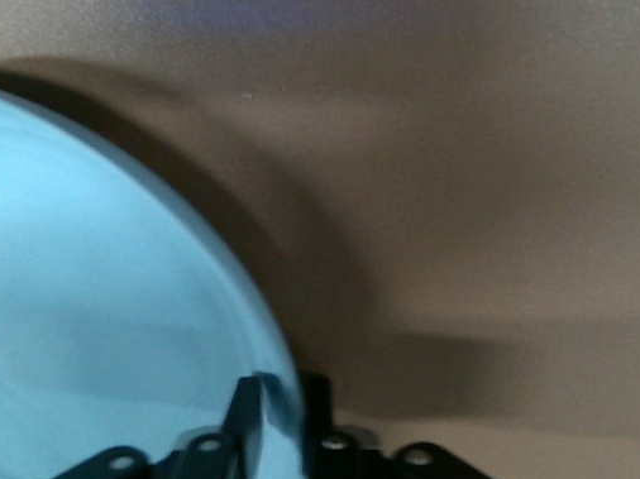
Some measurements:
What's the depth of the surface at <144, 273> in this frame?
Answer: About 140 mm.
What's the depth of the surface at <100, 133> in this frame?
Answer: About 134 mm.
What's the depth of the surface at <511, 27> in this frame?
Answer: About 101 mm.
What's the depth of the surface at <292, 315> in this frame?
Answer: About 149 mm.
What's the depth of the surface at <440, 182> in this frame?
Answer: About 120 mm.
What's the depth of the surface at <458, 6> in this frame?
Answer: About 101 mm.
